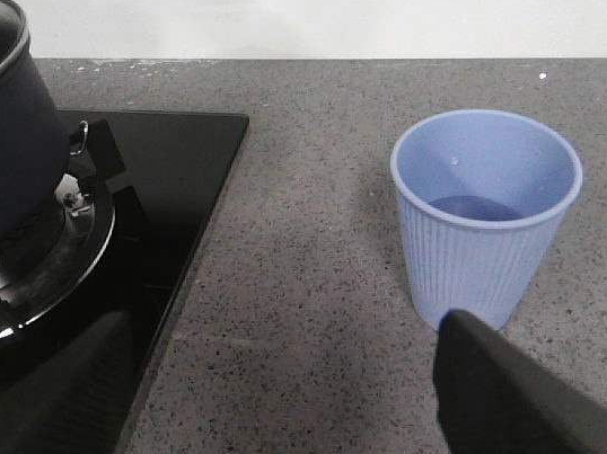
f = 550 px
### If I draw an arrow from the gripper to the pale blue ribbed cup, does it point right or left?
Right.

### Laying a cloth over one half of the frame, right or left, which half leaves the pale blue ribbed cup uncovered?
Left.

